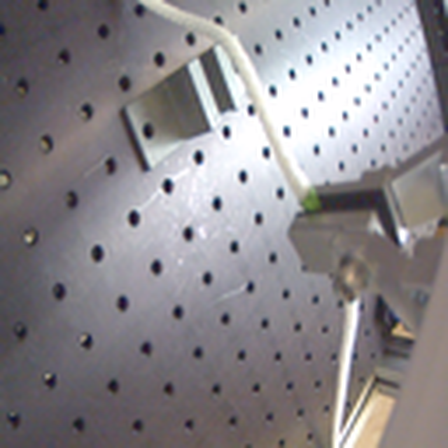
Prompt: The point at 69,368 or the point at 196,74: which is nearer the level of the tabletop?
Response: The point at 69,368.

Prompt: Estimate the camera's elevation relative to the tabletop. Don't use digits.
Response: One hundred eighty-six millimetres.

